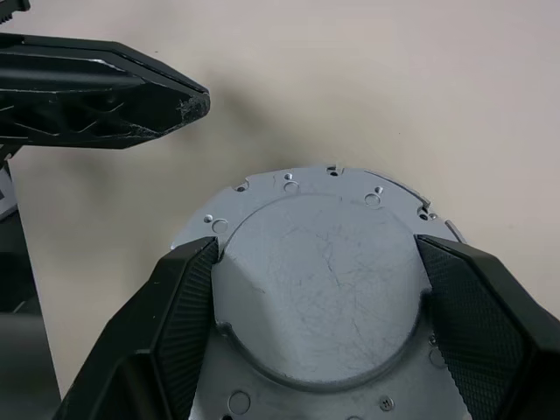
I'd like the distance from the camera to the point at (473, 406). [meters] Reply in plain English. 0.068 metres, roughly.
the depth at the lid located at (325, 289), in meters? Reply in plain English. Somewhere near 0.089 metres.
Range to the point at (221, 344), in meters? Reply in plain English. Around 0.085 metres.
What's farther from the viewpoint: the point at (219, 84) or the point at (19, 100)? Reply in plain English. My answer is the point at (219, 84).
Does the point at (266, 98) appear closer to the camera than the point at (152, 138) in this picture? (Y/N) N.
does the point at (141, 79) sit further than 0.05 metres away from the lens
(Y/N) Y.
